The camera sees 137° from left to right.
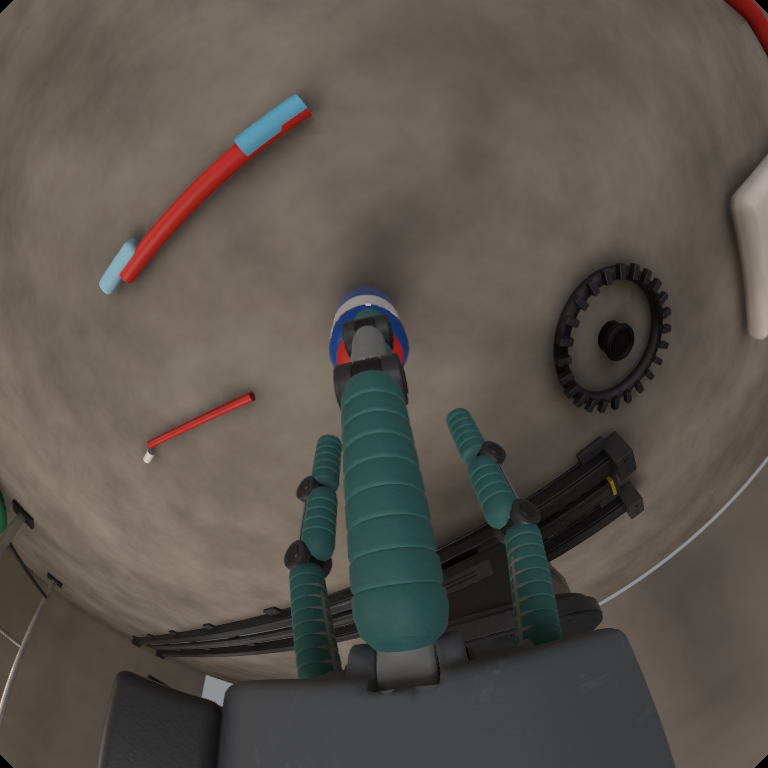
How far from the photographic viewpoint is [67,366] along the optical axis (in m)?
0.372

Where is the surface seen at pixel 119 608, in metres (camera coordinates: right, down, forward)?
(-1.344, 1.141, 0.947)

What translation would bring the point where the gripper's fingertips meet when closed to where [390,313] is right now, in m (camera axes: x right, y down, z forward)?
(0.003, -0.075, 0.096)

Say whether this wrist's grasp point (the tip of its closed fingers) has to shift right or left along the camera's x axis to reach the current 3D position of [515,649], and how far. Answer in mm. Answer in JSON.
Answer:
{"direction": "right", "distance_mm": 25}

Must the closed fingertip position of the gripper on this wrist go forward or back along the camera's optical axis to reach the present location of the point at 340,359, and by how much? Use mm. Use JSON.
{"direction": "forward", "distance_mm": 76}

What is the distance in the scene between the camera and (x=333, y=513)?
14.5 cm

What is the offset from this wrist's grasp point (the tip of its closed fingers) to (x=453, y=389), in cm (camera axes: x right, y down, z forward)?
(9.1, -0.7, 24.9)

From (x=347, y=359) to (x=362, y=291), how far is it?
112 mm

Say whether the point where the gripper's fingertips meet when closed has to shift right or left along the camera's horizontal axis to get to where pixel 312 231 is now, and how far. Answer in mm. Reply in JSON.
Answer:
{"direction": "left", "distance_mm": 81}

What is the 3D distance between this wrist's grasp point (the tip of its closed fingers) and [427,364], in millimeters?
240

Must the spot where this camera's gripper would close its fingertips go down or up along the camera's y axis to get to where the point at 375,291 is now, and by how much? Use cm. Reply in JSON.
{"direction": "up", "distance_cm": 11.4}

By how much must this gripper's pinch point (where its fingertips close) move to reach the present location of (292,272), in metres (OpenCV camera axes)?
(-0.107, -0.142, 0.169)

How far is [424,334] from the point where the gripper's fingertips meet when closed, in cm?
22.9

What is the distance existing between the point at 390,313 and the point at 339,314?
0.049m

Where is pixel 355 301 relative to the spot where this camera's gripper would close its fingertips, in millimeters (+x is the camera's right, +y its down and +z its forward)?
(-29, -91, 116)

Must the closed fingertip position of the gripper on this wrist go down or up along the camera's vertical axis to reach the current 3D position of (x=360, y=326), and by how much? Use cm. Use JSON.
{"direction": "up", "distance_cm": 3.6}

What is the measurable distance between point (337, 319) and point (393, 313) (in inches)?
1.96

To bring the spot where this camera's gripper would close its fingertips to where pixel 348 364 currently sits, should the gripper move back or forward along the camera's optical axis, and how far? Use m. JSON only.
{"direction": "back", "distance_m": 0.091}

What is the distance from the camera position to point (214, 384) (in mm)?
405

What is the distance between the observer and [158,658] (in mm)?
1401
